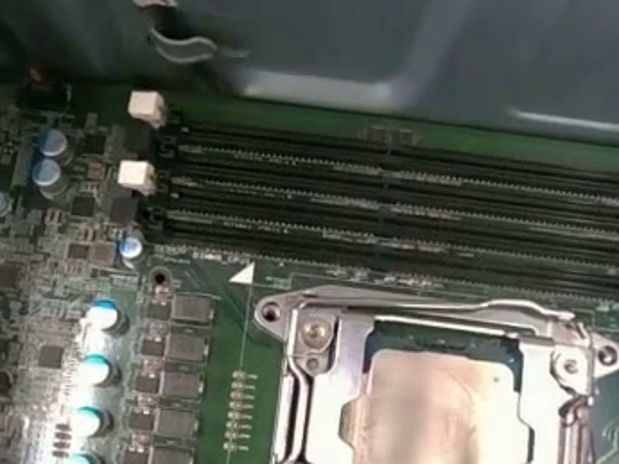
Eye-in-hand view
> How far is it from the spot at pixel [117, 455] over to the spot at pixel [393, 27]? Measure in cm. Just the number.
13.0
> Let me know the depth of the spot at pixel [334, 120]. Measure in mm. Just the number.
213
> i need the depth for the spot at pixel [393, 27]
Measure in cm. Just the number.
18.1
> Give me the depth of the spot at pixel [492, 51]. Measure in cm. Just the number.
18.3
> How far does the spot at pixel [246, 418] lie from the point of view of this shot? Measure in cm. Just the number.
18.7
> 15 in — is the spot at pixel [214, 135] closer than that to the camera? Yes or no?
Yes
